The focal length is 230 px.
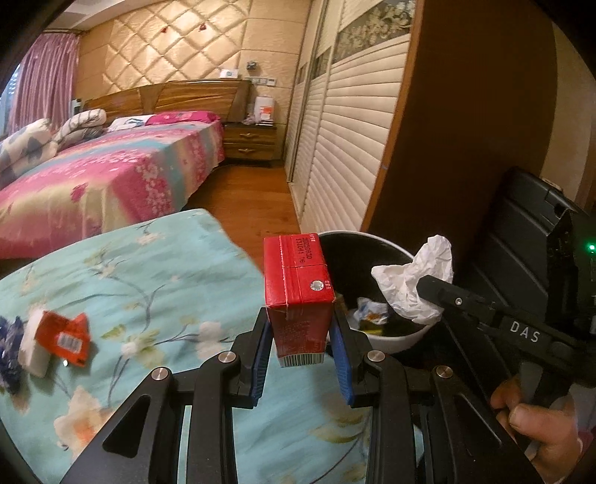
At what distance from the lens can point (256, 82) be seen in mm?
1727

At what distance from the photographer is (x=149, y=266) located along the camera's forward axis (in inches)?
10.23

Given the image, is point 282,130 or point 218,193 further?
point 282,130

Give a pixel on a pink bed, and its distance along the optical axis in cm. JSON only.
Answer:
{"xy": [111, 174], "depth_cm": 48.1}

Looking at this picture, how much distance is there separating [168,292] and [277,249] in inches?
7.49

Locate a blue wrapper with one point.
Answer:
[9, 346]

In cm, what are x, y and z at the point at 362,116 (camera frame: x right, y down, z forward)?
(17.6, -40.9, 59.1)

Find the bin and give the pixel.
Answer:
(395, 341)

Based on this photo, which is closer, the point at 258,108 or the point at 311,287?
the point at 311,287

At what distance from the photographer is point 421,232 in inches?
19.17

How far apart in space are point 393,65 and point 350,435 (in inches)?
26.45

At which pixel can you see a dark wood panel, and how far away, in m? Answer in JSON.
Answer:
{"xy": [458, 130], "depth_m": 0.342}

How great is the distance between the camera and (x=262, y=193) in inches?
63.23

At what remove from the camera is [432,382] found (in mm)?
61

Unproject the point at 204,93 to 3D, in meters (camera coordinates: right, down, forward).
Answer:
(-0.880, -1.464, 1.621)

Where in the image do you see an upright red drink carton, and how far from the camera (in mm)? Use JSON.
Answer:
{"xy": [297, 290], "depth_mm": 100}

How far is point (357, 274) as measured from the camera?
358mm

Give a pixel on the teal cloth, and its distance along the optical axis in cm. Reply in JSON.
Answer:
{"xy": [148, 268], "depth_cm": 25.7}

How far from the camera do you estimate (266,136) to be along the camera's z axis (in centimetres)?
188.8

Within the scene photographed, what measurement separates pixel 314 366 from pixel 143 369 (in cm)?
15.9

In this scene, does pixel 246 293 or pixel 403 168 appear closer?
pixel 246 293

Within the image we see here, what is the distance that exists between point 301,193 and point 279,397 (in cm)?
134.0

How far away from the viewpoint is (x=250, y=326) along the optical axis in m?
0.223
